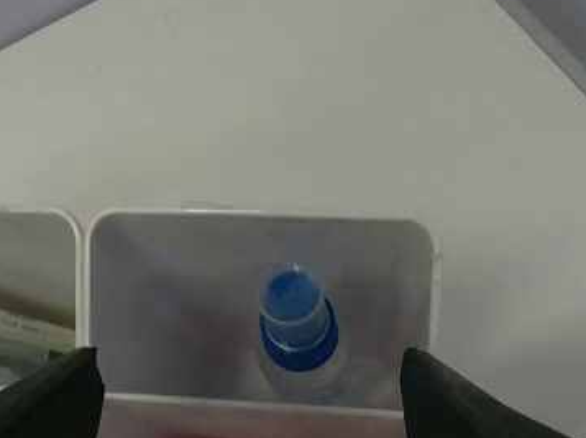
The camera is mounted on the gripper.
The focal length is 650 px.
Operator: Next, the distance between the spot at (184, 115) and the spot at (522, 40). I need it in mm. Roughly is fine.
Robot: approx. 186 millimeters
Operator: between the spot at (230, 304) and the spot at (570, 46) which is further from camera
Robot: the spot at (570, 46)
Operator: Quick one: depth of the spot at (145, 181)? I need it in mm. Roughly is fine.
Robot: approx. 341 millimeters
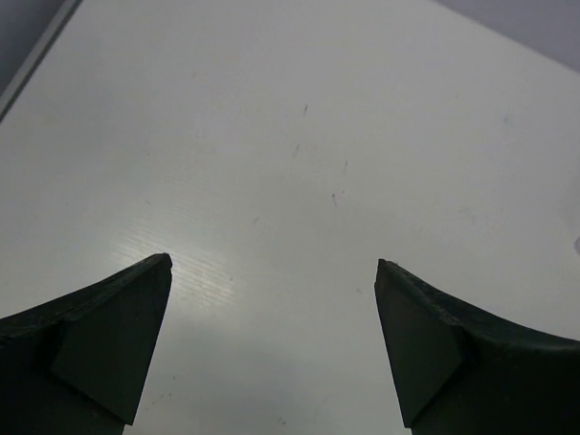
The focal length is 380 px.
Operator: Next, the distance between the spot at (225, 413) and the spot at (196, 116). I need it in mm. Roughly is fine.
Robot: approx. 329 millimeters
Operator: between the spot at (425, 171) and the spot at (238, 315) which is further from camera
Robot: the spot at (425, 171)
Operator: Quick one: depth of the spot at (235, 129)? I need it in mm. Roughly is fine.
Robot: approx. 452 millimeters
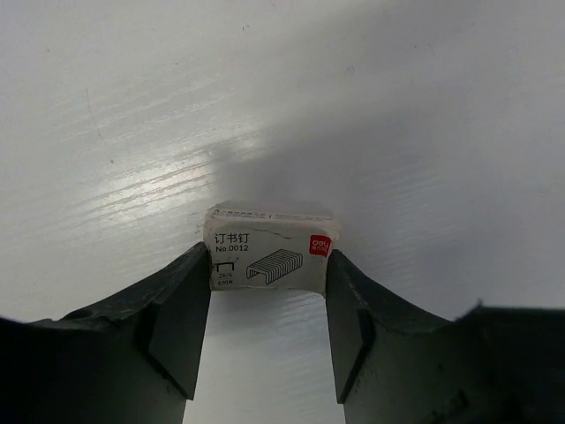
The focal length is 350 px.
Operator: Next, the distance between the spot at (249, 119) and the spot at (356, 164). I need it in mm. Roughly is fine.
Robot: approx. 47 millimeters
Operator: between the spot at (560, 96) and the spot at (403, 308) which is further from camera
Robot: the spot at (560, 96)
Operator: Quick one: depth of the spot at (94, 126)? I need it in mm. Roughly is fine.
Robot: approx. 138 millimeters
